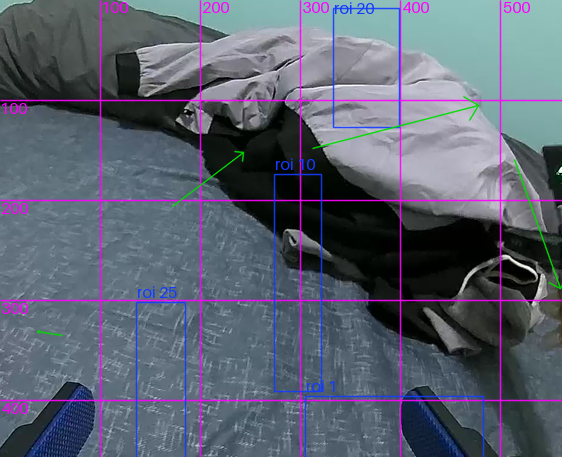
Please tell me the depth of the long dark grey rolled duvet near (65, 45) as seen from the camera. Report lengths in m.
0.514

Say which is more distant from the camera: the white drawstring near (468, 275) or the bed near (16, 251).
white drawstring

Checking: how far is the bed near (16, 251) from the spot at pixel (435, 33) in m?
0.986

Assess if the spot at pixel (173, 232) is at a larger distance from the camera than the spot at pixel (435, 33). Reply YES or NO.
NO.

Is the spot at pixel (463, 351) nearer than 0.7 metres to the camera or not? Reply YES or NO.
YES.

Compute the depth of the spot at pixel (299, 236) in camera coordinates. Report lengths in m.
0.396

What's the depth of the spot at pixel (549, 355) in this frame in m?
0.433

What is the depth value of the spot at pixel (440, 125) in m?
0.381

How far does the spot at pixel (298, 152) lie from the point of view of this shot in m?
0.396

